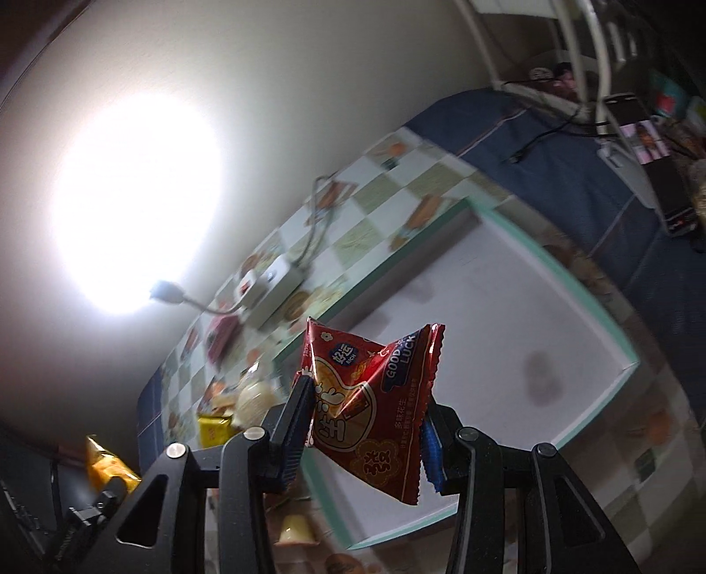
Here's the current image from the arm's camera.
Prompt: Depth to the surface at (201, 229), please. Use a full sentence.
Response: The surface at (201, 229) has a depth from the camera of 42.4 centimetres.

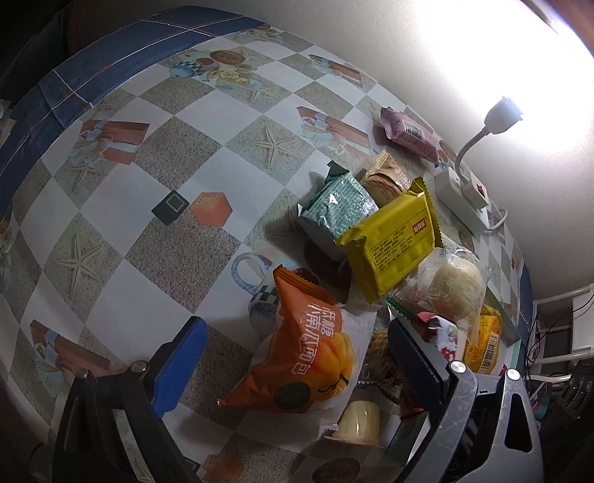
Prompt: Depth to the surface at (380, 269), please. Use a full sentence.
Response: The surface at (380, 269) has a depth from the camera of 14.0 centimetres.

